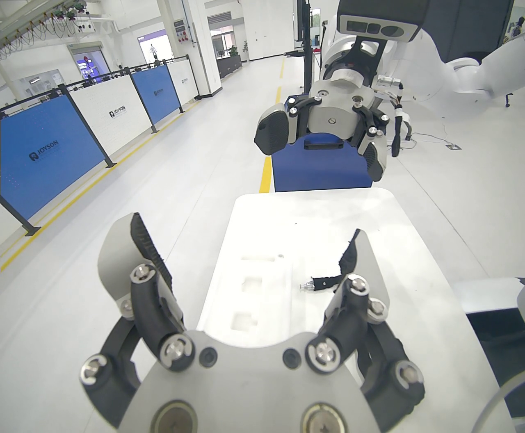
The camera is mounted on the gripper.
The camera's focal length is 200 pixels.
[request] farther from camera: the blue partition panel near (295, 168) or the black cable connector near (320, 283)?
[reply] The blue partition panel
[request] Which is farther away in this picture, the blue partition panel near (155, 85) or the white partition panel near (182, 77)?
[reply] The white partition panel
